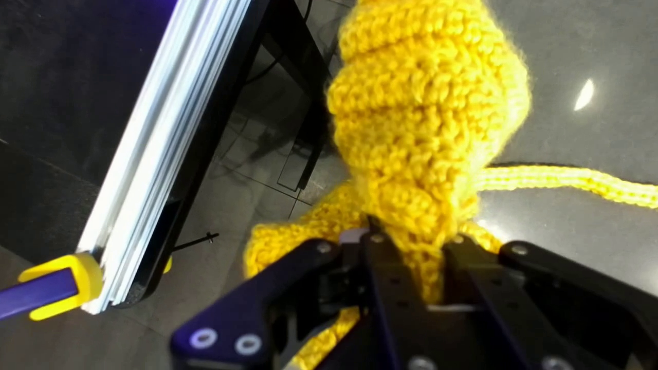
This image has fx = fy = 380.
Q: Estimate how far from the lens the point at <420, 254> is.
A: I'd say 12.3 centimetres.
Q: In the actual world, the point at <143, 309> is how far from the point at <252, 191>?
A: Estimated: 56.2 centimetres.
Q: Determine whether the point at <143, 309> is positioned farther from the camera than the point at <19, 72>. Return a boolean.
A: true
